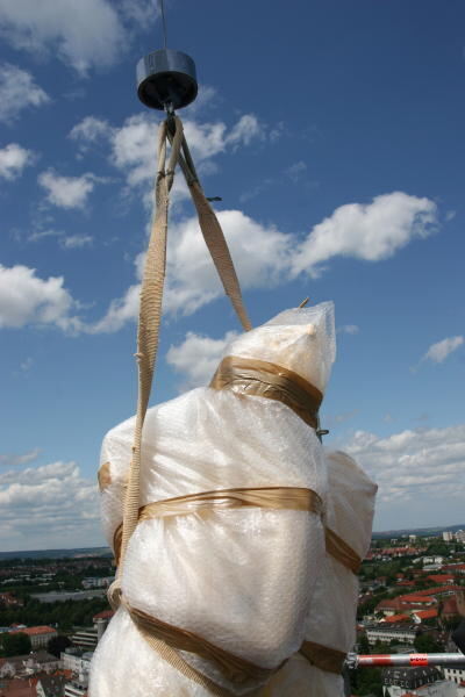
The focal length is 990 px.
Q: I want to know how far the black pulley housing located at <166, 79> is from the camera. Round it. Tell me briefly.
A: It's 14 ft away.
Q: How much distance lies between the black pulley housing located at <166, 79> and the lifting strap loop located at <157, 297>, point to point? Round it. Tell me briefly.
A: Close to 3 ft.
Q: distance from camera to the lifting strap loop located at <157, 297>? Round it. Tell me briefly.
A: The camera is 12 ft from the lifting strap loop located at <157, 297>.
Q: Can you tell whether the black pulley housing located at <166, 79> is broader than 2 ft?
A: No.
